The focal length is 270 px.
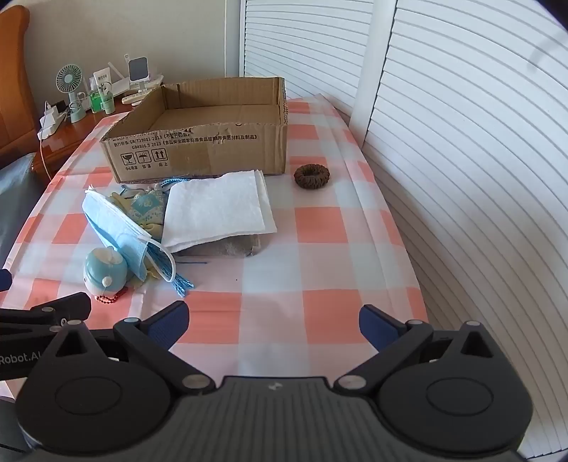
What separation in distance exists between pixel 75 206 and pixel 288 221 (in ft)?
1.054

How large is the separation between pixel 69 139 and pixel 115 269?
0.673m

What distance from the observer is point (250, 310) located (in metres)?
0.232

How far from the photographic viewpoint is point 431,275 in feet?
1.394

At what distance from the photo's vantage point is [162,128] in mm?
424

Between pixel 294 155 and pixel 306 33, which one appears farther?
pixel 306 33

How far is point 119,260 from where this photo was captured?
22.0cm

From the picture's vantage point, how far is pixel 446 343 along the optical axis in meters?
0.080

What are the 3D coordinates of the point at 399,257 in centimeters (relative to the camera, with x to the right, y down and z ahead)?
(13.9, 1.6, 27.8)

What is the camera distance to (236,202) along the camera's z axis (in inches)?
10.37

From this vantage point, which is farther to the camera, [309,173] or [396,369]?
[309,173]

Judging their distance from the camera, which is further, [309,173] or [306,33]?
[306,33]

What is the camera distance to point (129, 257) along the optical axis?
23.3cm

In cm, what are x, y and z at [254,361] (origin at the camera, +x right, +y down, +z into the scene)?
(-1.9, 9.6, 19.9)

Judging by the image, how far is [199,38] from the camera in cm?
80.2

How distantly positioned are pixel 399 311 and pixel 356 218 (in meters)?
0.124

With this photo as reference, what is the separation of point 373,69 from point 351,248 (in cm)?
33.7

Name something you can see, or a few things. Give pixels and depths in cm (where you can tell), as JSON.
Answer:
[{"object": "brown hair scrunchie", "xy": [311, 175], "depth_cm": 34.2}, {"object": "blue face mask", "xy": [113, 223], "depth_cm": 25.4}, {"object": "checked tablecloth", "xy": [319, 256], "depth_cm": 27.3}, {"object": "small fan", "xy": [71, 90]}, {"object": "small blue-and-white plush toy", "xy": [105, 269], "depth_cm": 20.4}, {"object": "patterned pouch", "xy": [145, 210], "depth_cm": 27.2}]
